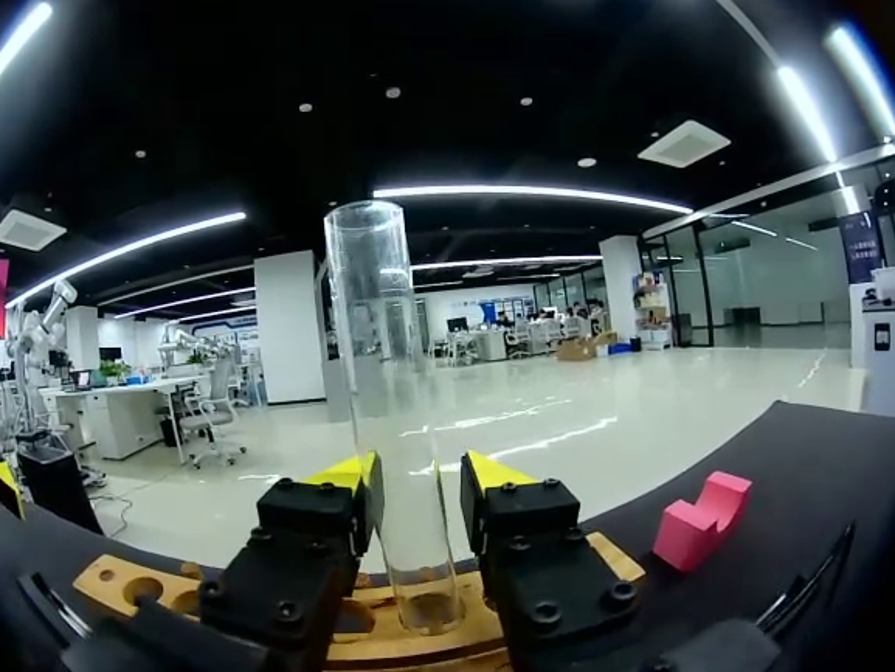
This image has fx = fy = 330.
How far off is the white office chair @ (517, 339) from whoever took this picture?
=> 561.8cm
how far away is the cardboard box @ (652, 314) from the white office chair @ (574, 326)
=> 153.5cm
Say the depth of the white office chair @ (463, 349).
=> 550.4cm
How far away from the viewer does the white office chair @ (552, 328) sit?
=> 564.9cm
